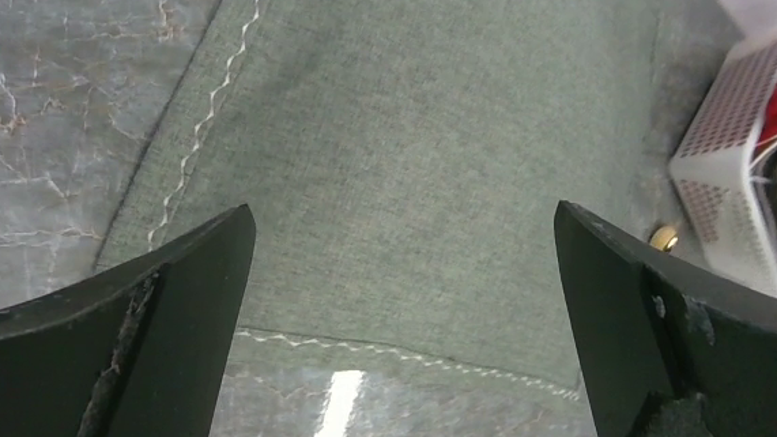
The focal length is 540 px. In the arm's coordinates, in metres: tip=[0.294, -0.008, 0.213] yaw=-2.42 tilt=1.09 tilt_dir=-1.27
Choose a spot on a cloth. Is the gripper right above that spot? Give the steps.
Cloth: at (438, 74)
Going straight down, the gripper lands at: (193, 201)
Gap right in the picture ≈ 0.187 m
Gap up in the picture ≈ 0.096 m
Picture right, in the arm's axes = (cos(yaw), sin(yaw)) = (cos(-2.42), sin(-2.42)) = (-0.751, -0.661)
Picture up, in the arm's axes = (-sin(yaw), cos(yaw)) = (0.661, -0.751)
Move = gap right × picture right + gap up × picture up = 0.187 × (-0.751, -0.661) + 0.096 × (0.661, -0.751) = (-0.077, -0.196) m
Target = tip + move = (0.294, -0.008) + (-0.077, -0.196) = (0.217, -0.204) m
Distance to move = √((-0.077)² + (-0.196)²) = 0.211 m
Lined up (within 0.02 m)? 0.211 ≥ 0.02, so no
